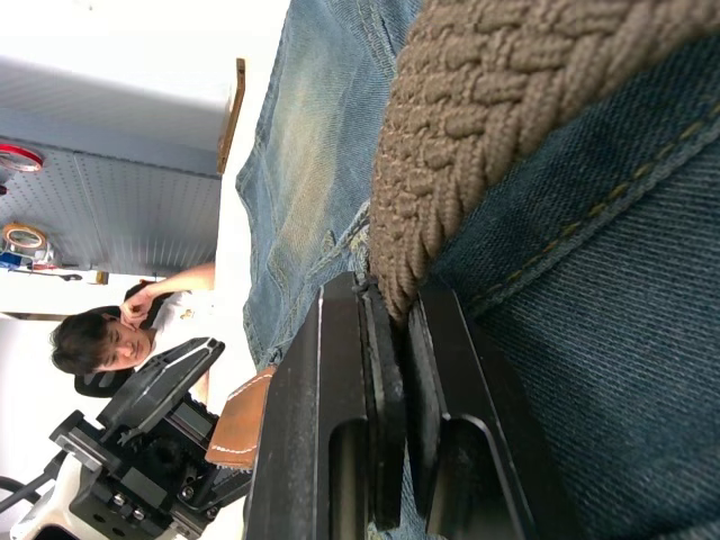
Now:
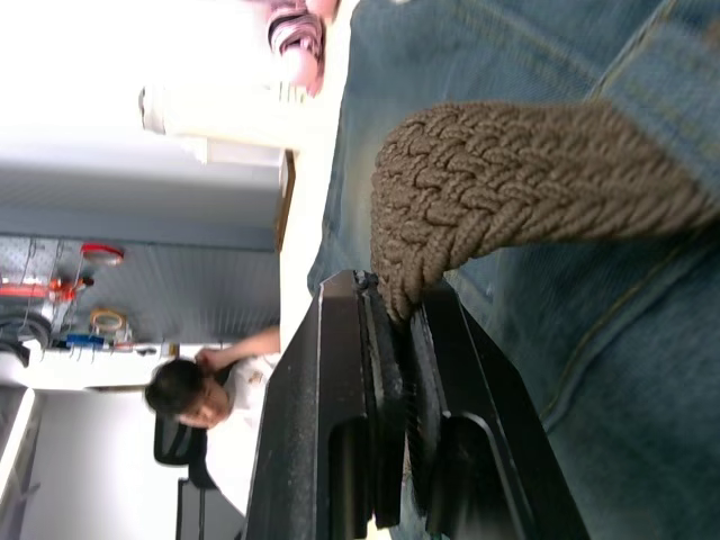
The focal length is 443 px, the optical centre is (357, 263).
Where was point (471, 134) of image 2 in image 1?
moved
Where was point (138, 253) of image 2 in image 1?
[61, 162]
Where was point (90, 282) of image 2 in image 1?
[3, 191]
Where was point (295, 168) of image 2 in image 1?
[245, 78]
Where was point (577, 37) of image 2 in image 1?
out of view
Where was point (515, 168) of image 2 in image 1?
moved
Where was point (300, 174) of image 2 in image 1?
[251, 87]
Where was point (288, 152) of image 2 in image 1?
[240, 61]
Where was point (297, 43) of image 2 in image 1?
out of view
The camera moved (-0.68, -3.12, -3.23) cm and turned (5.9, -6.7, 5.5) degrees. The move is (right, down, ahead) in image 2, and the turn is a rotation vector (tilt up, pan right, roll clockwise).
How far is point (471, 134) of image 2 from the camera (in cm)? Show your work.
Same point in image 1: it moved, so can't triangulate
Depth by eye ≈ 6.9 cm
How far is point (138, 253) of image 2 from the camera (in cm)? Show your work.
Same point in image 1: (61, 162)
Lens distortion: small
With the camera's turn undone = (61, 162) rotated by (-5.9, 6.7, -5.5) degrees = (129, 238)
Shift in y = 238 − 253 = -15 px
Pixels from centre = 238 − 263 = -25 px
Depth = (focal length × move down − pixels from centre × move ahead) ÷ shift = (443 × (-3.12) − (-25) × (-3.23)) ÷ (-15) = (-1382.16 − 80.75) ÷ (-15) = -1462.91 ÷ (-15) = 97.5 cm
